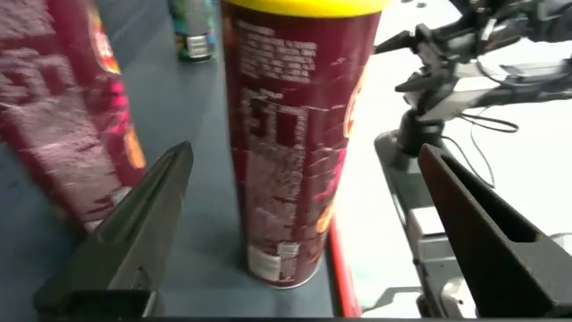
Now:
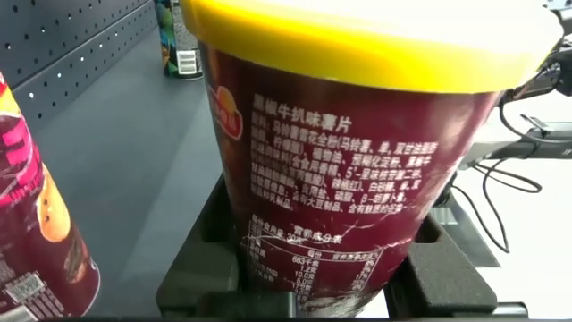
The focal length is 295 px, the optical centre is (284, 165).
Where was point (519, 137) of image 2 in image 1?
[498, 84]
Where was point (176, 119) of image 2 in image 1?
[195, 95]
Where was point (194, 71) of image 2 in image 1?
[204, 54]
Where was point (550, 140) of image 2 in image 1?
[523, 84]
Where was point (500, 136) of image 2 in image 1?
[479, 84]
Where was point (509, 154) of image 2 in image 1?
[491, 101]
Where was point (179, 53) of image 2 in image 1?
[190, 39]
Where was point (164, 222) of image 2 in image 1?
[200, 168]
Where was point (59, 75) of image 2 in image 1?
hidden
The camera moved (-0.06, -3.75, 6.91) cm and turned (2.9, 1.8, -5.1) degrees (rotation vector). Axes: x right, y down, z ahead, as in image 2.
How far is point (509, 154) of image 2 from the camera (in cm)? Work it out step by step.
Match in image 1: (491, 101)
Lens distortion: small
Without the rotation = (491, 101) rotated by (-2.9, -1.8, 5.1) degrees = (480, 135)
Disparity in x = 480 - 509 = -29 px
Pixels from centre = 480 - 284 = 196 px
Depth = (focal length * move right - pixels from centre * move ahead) / disparity = (295 * (-0.06) - 196 * 6.91) / (-29) = (-17.7 - 1354.36) / (-29) = -1372.06 / (-29) = 47.3 cm
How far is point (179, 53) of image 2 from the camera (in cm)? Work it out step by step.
Match in image 1: (190, 39)
Lens distortion: small
Without the rotation = (190, 39) rotated by (-2.9, -1.8, 5.1) degrees = (193, 47)
Disparity in x = 193 - 179 = 14 px
Pixels from centre = 193 - 284 = -91 px
Depth = (focal length * move right - pixels from centre * move ahead) / disparity = (295 * (-0.06) - (-91) * 6.91) / 14 = (-17.7 - (-628.81)) / 14 = 611.11 / 14 = 43.7 cm
